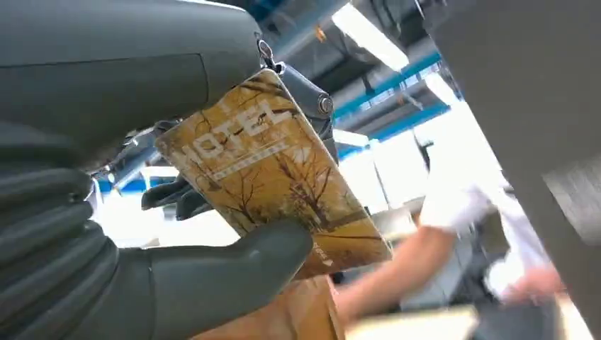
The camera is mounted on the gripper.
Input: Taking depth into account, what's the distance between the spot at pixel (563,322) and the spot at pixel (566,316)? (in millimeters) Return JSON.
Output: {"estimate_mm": 13}
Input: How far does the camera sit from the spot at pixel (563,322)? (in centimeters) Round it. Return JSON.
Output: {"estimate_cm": 25}
